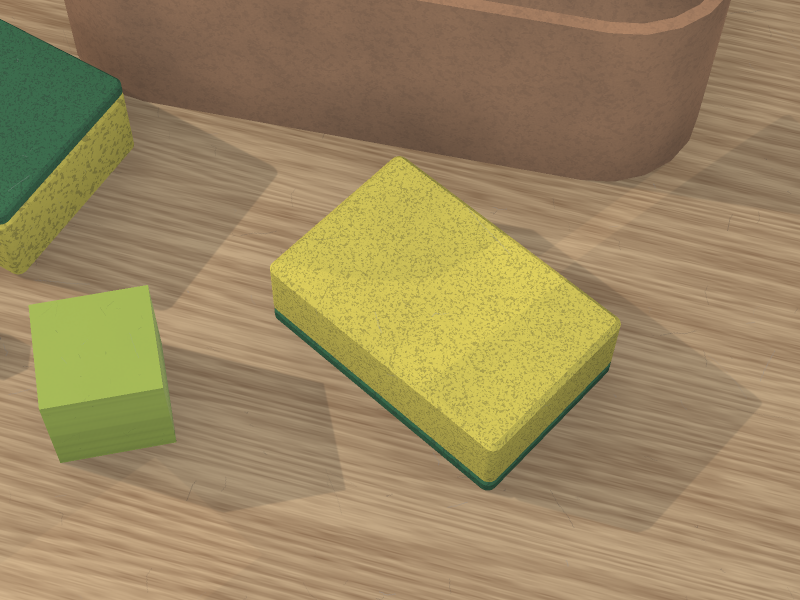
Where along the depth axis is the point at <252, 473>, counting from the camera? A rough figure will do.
54 cm or so.
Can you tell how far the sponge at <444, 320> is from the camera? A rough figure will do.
The sponge at <444, 320> sits about 53 cm away.
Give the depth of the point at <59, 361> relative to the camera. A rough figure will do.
52 cm.
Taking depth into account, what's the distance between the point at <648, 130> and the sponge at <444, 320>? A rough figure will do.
Straight line: 12 cm.
